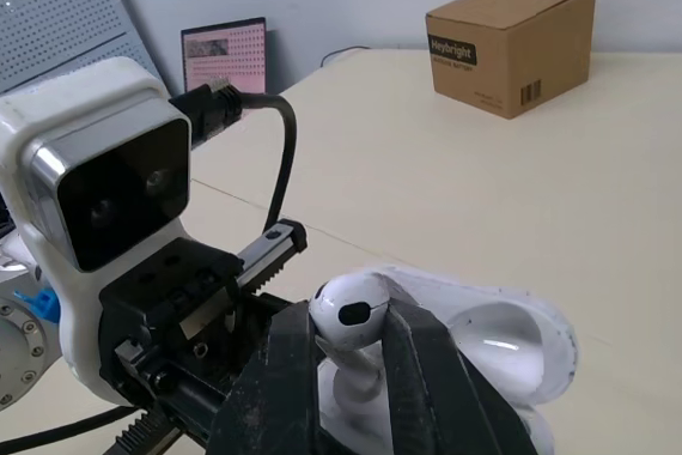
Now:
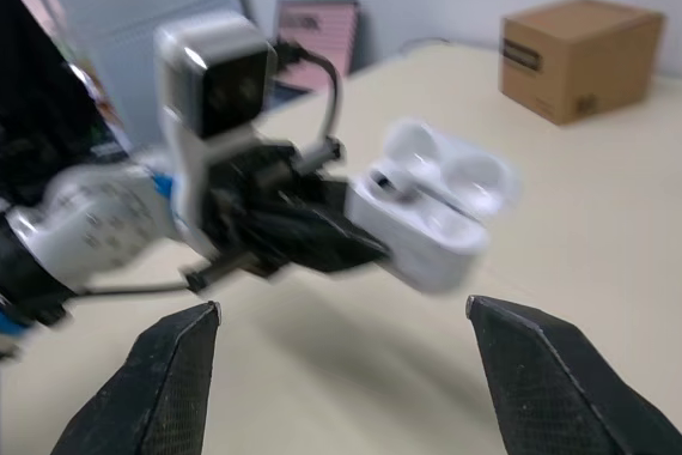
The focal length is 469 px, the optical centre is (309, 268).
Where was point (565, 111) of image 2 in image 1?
[513, 103]
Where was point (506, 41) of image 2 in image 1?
[434, 38]
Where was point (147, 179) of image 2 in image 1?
[23, 287]
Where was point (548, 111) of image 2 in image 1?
[494, 106]
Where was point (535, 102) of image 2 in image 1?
[478, 98]
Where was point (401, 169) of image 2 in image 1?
moved
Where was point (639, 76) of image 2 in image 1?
[581, 54]
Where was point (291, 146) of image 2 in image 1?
moved
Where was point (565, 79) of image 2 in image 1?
[508, 69]
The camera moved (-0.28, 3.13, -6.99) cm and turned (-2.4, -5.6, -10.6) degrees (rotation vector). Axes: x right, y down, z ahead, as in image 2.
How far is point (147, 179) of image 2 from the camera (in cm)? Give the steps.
Same point in image 1: (23, 287)
Lens distortion: small
Corrected for the turn = (23, 287) rotated by (2.4, 5.6, 10.6) degrees = (85, 221)
Parallax in x = 85 − 147 = -62 px
Pixels from centre = 85 − 309 = -224 px
Depth = (focal length × move right − pixels from centre × move ahead) / parallax = (469 × (-0.28) − (-224) × (-6.99)) / (-62) = (-131.32 − 1565.76) / (-62) = -1697.08 / (-62) = 27.4 cm
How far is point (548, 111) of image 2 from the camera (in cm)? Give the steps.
Same point in image 1: (494, 106)
Lens distortion: small
Corrected for the turn = (494, 106) rotated by (2.4, 5.6, 10.6) degrees = (583, 119)
Parallax in x = 583 − 548 = 35 px
Pixels from centre = 583 − 309 = 274 px
Depth = (focal length × move right − pixels from centre × move ahead) / parallax = (469 × (-0.28) − 274 × (-6.99)) / 35 = (-131.32 − (-1915.26)) / 35 = 1783.94 / 35 = 51.0 cm
